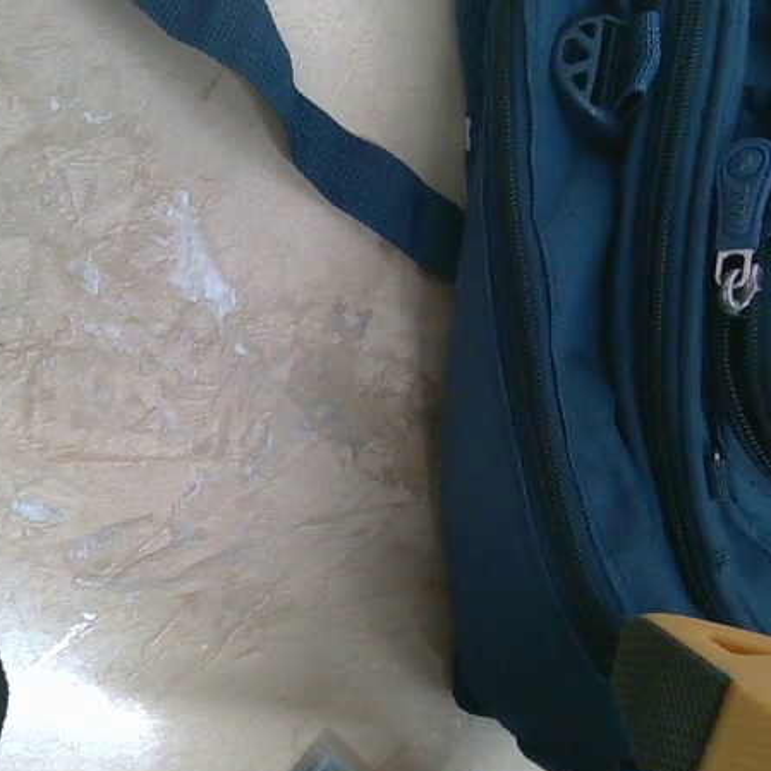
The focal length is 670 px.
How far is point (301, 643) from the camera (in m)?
0.215
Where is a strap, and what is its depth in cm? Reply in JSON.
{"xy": [366, 181], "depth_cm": 20.7}
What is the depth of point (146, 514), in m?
0.185
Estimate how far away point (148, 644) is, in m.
0.188
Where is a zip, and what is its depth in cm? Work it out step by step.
Position in the image: (516, 249)
Edge pixels: (494, 49), (577, 600)
Size in pixels = sqrt((577 - 494)^2 + (600 - 49)^2) = 557 px
Actual size: about 15.7 cm
Depth = focal length * actual size / size in pixels = 670 * 15.7 / 557 = 18.9 cm
